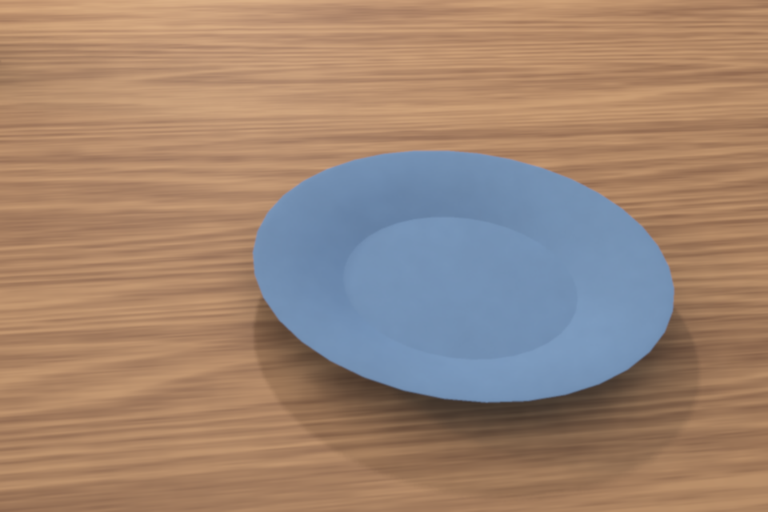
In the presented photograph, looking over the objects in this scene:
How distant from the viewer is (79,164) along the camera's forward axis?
625 mm

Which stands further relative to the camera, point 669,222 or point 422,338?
point 669,222

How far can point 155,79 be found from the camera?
2.295 feet

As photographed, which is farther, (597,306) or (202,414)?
(597,306)

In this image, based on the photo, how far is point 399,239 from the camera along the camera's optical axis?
0.59 metres

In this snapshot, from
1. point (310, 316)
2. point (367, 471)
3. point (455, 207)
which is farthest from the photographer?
point (455, 207)

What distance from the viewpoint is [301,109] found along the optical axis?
685mm

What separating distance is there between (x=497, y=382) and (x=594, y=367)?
0.132 feet

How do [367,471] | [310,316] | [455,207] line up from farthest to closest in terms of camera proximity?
[455,207]
[310,316]
[367,471]

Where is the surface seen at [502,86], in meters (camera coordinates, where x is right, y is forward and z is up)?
(0.066, 0.723, 0.095)

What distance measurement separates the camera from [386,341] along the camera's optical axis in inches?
20.65

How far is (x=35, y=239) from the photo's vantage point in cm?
57.3

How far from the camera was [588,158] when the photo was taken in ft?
2.19

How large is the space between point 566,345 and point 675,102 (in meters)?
0.25

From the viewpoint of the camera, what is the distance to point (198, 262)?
56.8 cm

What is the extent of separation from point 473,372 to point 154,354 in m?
0.13

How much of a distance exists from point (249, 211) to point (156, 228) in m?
0.04

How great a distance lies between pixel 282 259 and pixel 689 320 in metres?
0.18

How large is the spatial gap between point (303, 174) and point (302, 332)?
14.4 centimetres

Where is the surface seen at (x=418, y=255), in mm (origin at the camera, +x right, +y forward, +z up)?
(15, 578, 0)

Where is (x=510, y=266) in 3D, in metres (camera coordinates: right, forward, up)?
(0.057, 0.576, -0.005)

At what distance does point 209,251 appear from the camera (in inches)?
22.65
